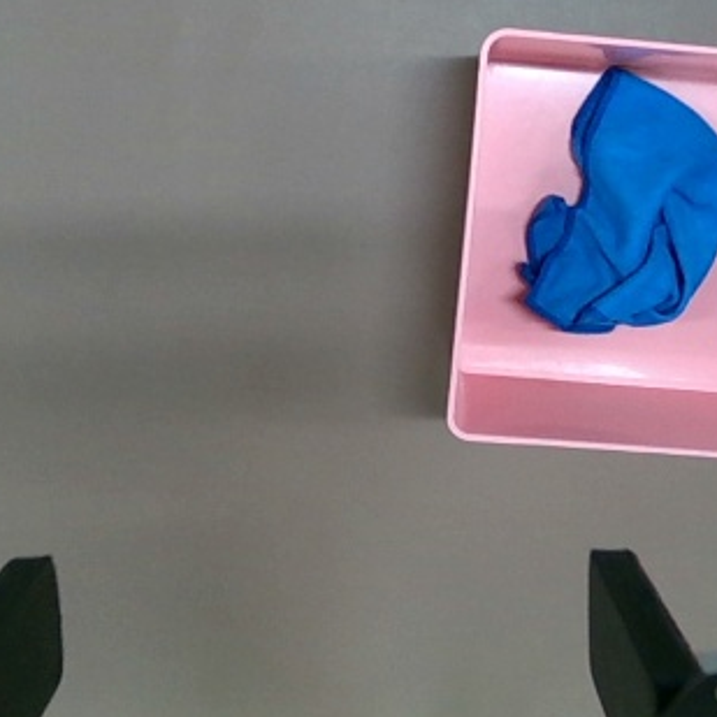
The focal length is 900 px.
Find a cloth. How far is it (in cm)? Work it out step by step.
Location: (623, 256)
Opposite edges: (581, 330), (682, 106)
Size in the image = sqrt((682 - 581)**2 + (330 - 106)**2) = 246 px
Real size ~ 16.2 cm
Depth = focal length * real size / size in the image = 900 * 16.2 / 246 = 59.3 cm
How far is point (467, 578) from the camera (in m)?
0.662
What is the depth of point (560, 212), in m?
0.607
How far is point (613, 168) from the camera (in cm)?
58.4
